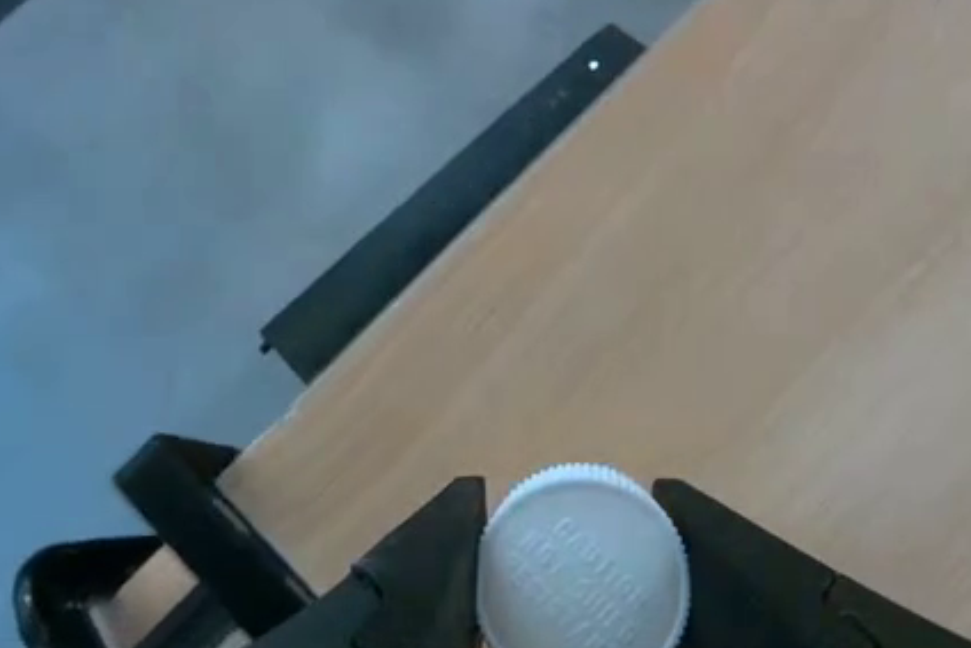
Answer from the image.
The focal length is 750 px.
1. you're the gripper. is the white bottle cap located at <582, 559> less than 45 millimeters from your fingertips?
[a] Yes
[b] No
[a]
